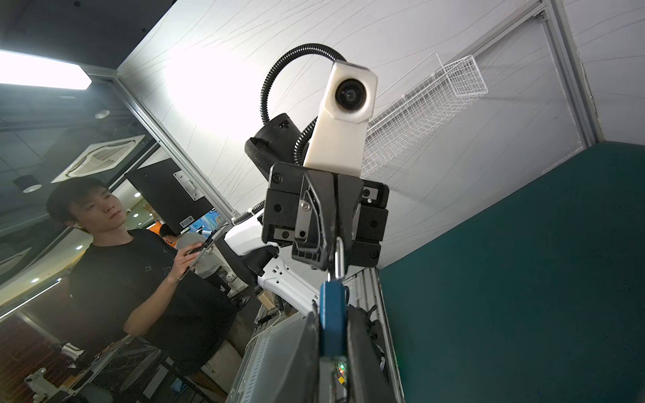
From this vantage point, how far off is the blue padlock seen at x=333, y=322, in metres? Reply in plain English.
The range from the camera to the blue padlock seen at x=333, y=322 is 0.083 m.
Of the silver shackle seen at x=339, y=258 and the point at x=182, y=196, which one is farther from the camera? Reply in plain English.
Checking the point at x=182, y=196 against the silver shackle seen at x=339, y=258, the farther from the camera turns out to be the point at x=182, y=196.
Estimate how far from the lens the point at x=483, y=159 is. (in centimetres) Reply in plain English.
The range from the camera to the point at x=483, y=159 is 68.2 cm.
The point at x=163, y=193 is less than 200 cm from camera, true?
yes
